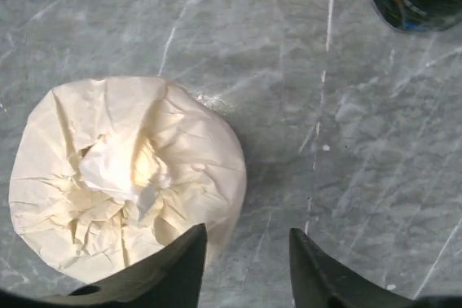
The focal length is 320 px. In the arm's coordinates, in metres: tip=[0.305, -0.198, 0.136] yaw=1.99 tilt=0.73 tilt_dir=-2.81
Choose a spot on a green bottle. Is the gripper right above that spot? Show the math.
Green bottle: at (406, 14)
Going straight down, the gripper lands at: (242, 194)
Offset right in the picture ~ 0.117 m
Offset up in the picture ~ 0.136 m
Picture right, in the arm's axes = (cos(yaw), sin(yaw)) = (cos(1.99), sin(1.99)) = (-0.407, 0.913)
Picture up, in the arm's axes = (-sin(yaw), cos(yaw)) = (-0.913, -0.407)
Move = offset right * picture right + offset up * picture up = 0.117 * (-0.407, 0.913) + 0.136 * (-0.913, -0.407) = (-0.172, 0.051) m
Goal = tip + move = (0.305, -0.198) + (-0.172, 0.051) = (0.133, -0.147) m
Length of the move = sqrt((-0.172)**2 + 0.051**2) = 0.179 m
Lined up (within 0.02 m)? 0.179 >= 0.02, so no
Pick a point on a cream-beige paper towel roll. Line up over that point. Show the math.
Cream-beige paper towel roll: at (125, 163)
Going straight down, the gripper lands at: (242, 194)
Offset right in the picture ~ -0.051 m
Offset up in the picture ~ 0.033 m
Picture right, in the arm's axes = (cos(yaw), sin(yaw)) = (cos(1.99), sin(1.99)) = (-0.407, 0.913)
Picture up, in the arm's axes = (-sin(yaw), cos(yaw)) = (-0.913, -0.407)
Move = offset right * picture right + offset up * picture up = -0.051 * (-0.407, 0.913) + 0.033 * (-0.913, -0.407) = (-0.009, -0.060) m
Goal = tip + move = (0.305, -0.198) + (-0.009, -0.060) = (0.296, -0.258) m
Length of the move = sqrt((-0.009)**2 + (-0.060)**2) = 0.061 m
Already lined up (within 0.02 m)? 0.061 >= 0.02, so no
